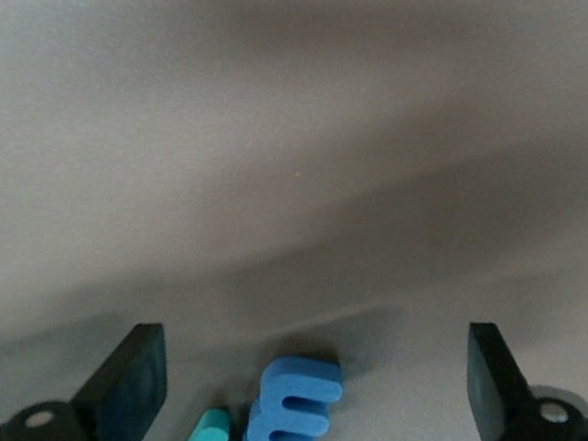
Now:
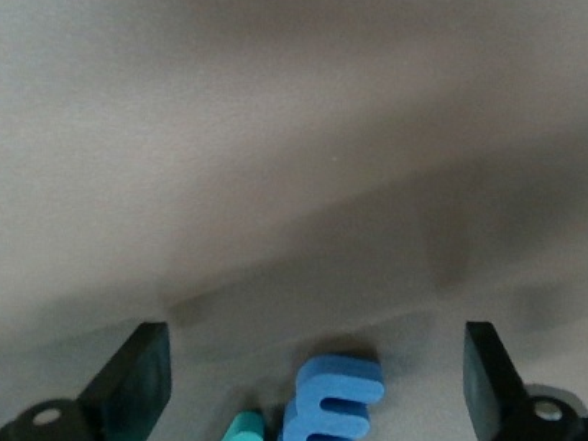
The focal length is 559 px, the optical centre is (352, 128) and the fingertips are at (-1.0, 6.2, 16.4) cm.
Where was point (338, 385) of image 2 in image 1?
[300, 385]
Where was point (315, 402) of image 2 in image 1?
[278, 401]
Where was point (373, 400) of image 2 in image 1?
[332, 399]
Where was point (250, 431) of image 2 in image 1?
[217, 427]
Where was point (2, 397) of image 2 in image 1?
out of view
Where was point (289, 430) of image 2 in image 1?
[253, 427]
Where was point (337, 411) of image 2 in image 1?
[298, 409]
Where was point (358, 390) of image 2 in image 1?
[318, 389]
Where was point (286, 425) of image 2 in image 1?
[251, 423]
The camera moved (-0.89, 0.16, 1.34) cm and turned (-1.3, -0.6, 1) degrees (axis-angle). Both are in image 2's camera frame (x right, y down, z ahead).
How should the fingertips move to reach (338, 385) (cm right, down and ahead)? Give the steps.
Same point in image 1: (300, 385)
Lens distortion: small
Corrected for the turn = (300, 385) rotated by (1.3, 0.6, -1) degrees = (311, 370)
Disparity in x = 311 - 338 = -27 px
Pixels from centre = 311 - 352 = -41 px
Depth = (focal length × move right - pixels from centre × move ahead) / disparity = (559 × (-0.89) - (-41) × 1.34) / (-27) = (-497.51 - (-54.94)) / (-27) = -442.57 / (-27) = 16.4 cm
Right of the camera = (x - centre x) × depth / focal length = (338 - 352) × 16.4 / 559 = -0.4 cm
Down from the camera = (y - centre y) × depth / focal length = (385 - 128) × 16.4 / 559 = 7.5 cm
From the fingertips = (right, down, depth) - fingertips = (-0.4, 7.5, 16.4) - (-1.0, 6.2, 16.4) = (0.6, 1.3, 0.0) cm
Would the fingertips close on that exact spot? maybe
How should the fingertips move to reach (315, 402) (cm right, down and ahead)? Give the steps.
Same point in image 1: (278, 401)
Lens distortion: small
Corrected for the turn = (278, 401) rotated by (1.3, 0.6, -1) degrees = (289, 386)
Disparity in x = 289 - 315 = -26 px
Pixels from centre = 289 - 352 = -63 px
Depth = (focal length × move right - pixels from centre × move ahead) / disparity = (559 × (-0.89) - (-63) × 1.34) / (-26) = (-497.51 - (-84.42)) / (-26) = -413.09 / (-26) = 15.9 cm
Right of the camera = (x - centre x) × depth / focal length = (315 - 352) × 15.9 / 559 = -1.1 cm
Down from the camera = (y - centre y) × depth / focal length = (402 - 128) × 15.9 / 559 = 7.8 cm
From the fingertips = (right, down, depth) - fingertips = (-1.1, 7.8, 15.9) - (-1.0, 6.2, 16.4) = (-0.1, 1.6, -0.5) cm
Would the fingertips close on that exact spot? maybe
